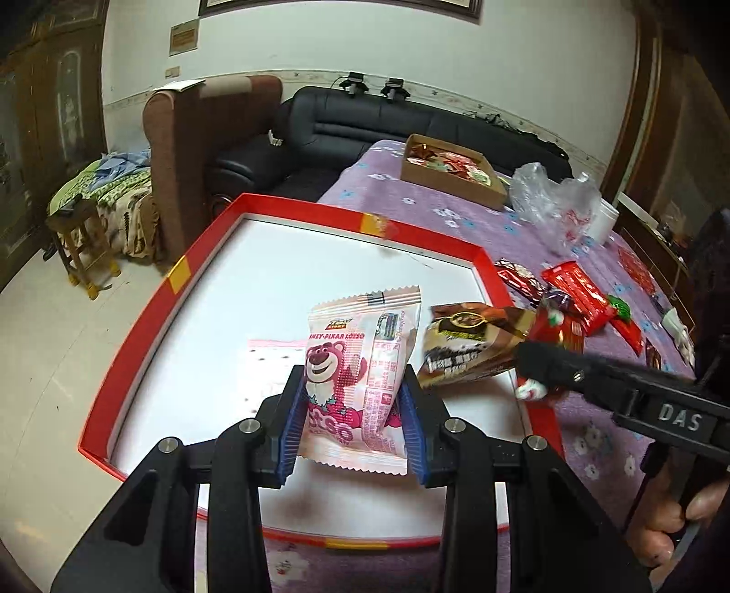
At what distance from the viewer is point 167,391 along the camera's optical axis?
0.131 meters

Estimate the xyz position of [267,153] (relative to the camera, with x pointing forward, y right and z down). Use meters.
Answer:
(1.207, -0.413, -0.716)

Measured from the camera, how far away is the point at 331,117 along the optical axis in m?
1.319

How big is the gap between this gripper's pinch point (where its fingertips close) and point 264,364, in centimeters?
5.9

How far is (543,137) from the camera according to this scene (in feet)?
4.267

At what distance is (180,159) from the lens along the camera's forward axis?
2.987 ft

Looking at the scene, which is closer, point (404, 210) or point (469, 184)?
point (404, 210)

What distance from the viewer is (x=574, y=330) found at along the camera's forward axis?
116 millimetres

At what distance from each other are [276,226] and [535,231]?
1.434 feet

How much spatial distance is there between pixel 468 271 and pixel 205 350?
0.257 m

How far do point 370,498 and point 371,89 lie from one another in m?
1.845

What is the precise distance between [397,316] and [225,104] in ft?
4.638

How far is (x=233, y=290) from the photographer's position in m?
0.198

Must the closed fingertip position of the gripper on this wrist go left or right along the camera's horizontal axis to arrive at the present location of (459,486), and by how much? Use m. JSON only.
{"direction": "right", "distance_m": 0.027}

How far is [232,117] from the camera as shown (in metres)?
1.093

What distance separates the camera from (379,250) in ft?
0.900

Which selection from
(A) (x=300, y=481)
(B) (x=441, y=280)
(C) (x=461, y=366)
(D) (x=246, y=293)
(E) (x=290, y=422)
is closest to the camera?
(E) (x=290, y=422)

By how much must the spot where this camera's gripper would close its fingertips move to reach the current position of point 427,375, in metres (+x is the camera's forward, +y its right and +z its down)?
(0.018, 0.042, 0.007)

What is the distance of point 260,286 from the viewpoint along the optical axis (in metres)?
0.208

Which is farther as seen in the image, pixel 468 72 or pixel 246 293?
pixel 468 72

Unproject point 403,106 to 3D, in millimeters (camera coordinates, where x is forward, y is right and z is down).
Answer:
(1280, 287, -1068)

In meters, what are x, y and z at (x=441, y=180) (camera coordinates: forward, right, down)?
(0.449, 0.159, -0.209)

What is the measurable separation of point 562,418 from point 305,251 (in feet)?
0.887

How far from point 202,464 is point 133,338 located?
103mm

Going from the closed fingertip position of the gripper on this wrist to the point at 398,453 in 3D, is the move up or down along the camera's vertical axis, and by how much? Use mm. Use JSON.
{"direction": "down", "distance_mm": 23}

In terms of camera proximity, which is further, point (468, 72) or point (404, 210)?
point (468, 72)

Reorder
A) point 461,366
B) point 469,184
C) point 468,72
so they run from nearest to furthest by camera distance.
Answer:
point 461,366 < point 469,184 < point 468,72
